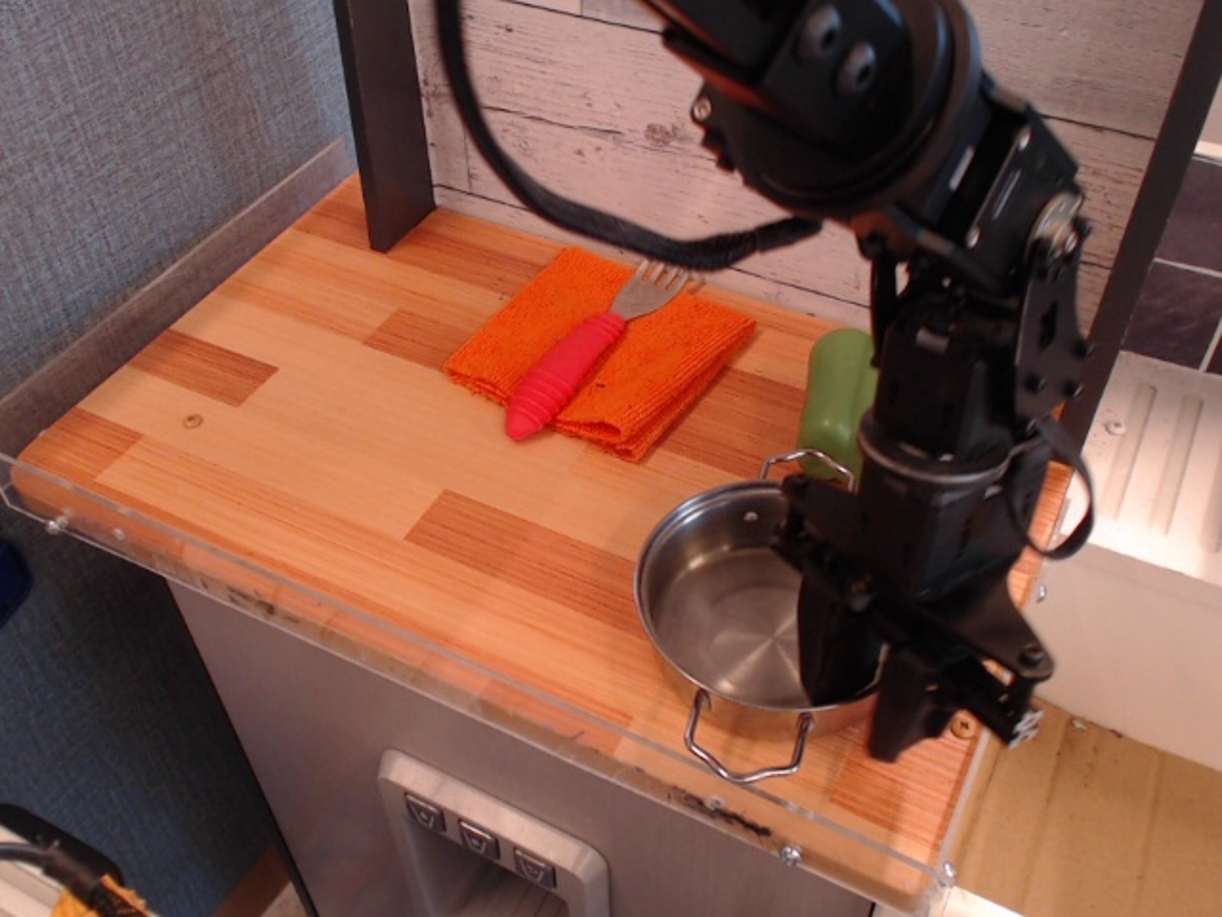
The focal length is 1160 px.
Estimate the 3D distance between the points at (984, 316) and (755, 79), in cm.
13.5
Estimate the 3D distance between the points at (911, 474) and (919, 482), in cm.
0.3
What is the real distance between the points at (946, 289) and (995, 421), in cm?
3.7
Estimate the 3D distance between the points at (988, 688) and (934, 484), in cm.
6.5
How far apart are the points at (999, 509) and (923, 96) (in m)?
0.157
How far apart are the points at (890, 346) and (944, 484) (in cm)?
3.8
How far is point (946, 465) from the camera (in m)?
0.299
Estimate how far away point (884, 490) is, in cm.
31.9
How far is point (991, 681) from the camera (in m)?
0.323
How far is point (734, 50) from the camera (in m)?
0.185
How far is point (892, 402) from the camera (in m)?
0.304
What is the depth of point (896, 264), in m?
0.297
